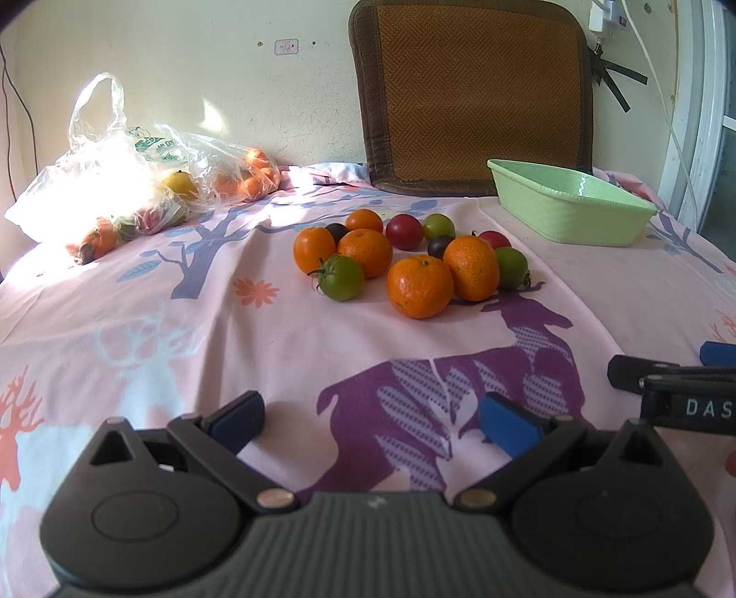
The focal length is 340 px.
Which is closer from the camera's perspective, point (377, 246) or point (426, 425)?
point (426, 425)

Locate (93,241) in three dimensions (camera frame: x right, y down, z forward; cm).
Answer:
(-31.0, -8.2, 27.5)

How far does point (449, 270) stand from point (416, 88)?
35.2 centimetres

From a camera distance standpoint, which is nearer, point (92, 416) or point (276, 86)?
point (92, 416)

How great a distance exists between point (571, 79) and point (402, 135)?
11.60 inches

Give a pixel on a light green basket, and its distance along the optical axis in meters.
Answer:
(571, 207), 0.257 meters

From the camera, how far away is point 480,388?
15.5 centimetres

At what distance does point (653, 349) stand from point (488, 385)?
0.433 feet

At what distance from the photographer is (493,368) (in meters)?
0.164

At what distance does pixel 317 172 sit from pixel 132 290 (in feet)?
1.012

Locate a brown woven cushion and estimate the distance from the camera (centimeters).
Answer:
[469, 92], 39.9 centimeters

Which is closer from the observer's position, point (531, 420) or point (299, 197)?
point (531, 420)

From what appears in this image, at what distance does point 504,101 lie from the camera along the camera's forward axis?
403 millimetres

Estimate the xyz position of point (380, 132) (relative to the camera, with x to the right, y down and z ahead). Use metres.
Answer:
(0.006, -0.260, 0.436)

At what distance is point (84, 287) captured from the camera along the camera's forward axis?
0.229m

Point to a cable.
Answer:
[665, 110]

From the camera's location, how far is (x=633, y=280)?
0.240m

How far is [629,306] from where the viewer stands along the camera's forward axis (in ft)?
0.684

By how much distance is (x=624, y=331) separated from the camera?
186 mm

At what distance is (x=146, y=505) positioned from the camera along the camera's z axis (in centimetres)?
4.8
